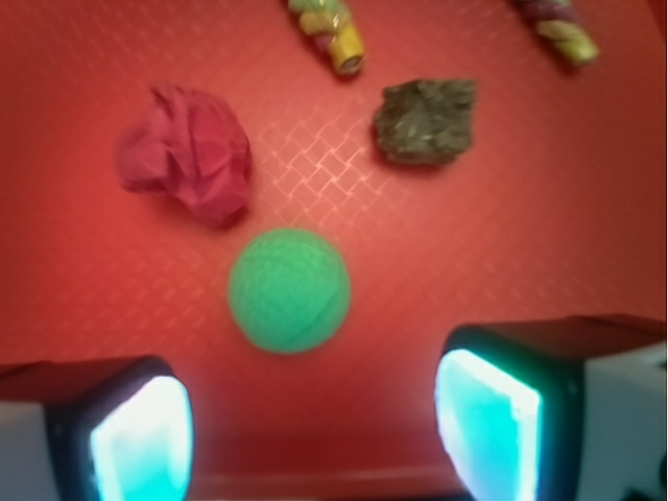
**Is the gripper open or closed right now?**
The gripper is open, with its two fingers apart.

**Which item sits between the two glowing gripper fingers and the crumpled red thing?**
the green ball

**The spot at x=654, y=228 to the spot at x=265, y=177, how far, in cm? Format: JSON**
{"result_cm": 17.5}

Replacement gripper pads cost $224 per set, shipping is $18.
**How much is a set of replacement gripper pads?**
A set of replacement gripper pads costs $224.

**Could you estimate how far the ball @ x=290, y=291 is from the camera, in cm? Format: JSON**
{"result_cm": 9.8}

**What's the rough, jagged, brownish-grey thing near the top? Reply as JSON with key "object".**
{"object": "rock-like chunk"}

